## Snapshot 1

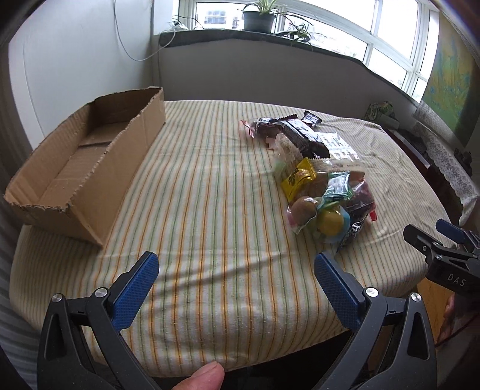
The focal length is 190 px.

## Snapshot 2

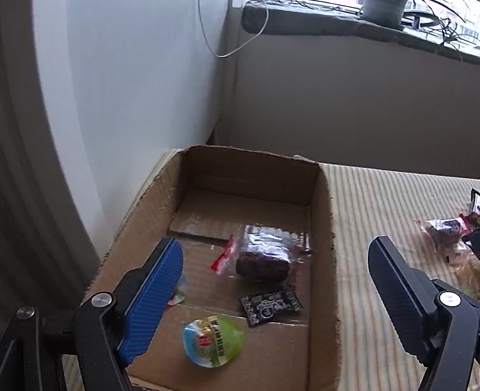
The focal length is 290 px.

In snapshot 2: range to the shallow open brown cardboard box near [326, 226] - 25.4 cm
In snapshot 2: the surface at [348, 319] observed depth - 23.5 cm
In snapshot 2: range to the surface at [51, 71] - 15.9 cm
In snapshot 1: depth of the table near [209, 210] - 17.6 cm
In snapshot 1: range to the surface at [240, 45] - 54.6 cm
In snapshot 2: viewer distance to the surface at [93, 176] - 25.5 cm
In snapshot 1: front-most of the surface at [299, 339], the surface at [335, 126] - the surface at [299, 339]
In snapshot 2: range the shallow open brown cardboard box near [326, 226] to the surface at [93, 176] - 22.3 cm
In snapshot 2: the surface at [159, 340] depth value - 21.3 cm
